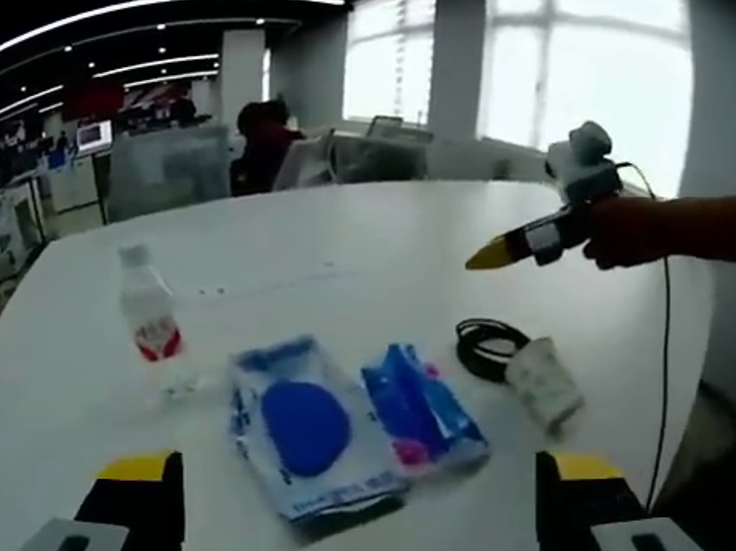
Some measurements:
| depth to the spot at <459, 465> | 10.5 in. |
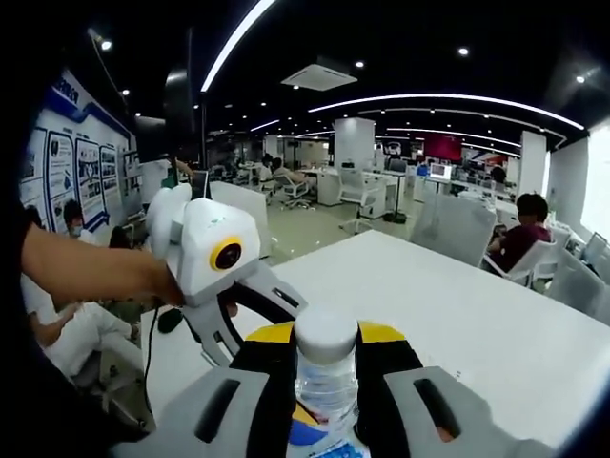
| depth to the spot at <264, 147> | 198.5 in. |
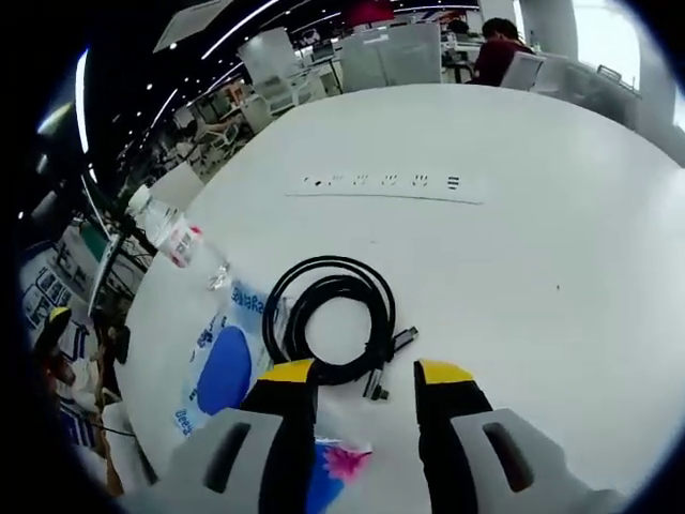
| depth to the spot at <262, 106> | 111.7 in. |
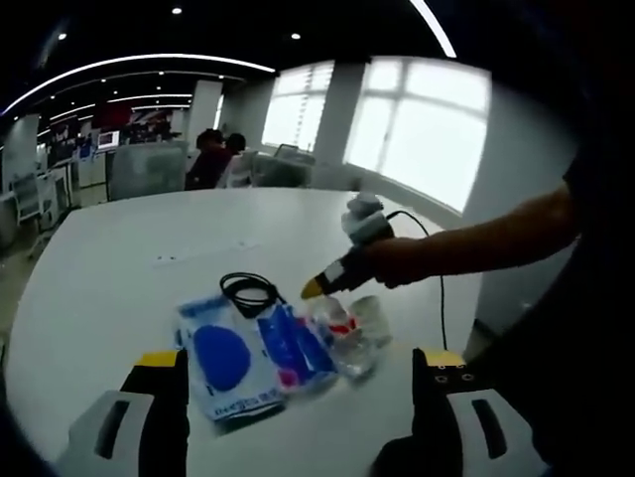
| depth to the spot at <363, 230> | 11.8 in. |
